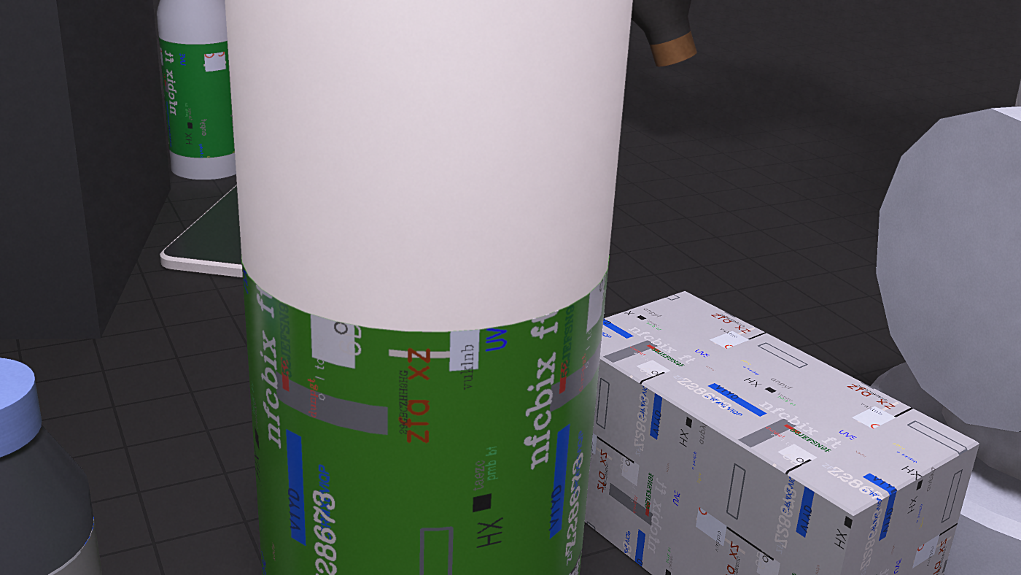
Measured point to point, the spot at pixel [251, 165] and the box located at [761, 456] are 7.3 in apart.
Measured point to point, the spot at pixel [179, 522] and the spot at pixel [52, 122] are 7.6 in apart.
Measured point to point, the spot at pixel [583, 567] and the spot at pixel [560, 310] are 7.3 in apart.
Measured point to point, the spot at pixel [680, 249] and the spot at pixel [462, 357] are 17.5 in apart.
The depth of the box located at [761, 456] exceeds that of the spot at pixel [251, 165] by 4.2 in.
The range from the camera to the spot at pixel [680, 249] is 26.1 in.
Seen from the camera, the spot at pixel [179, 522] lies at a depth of 16.2 in.
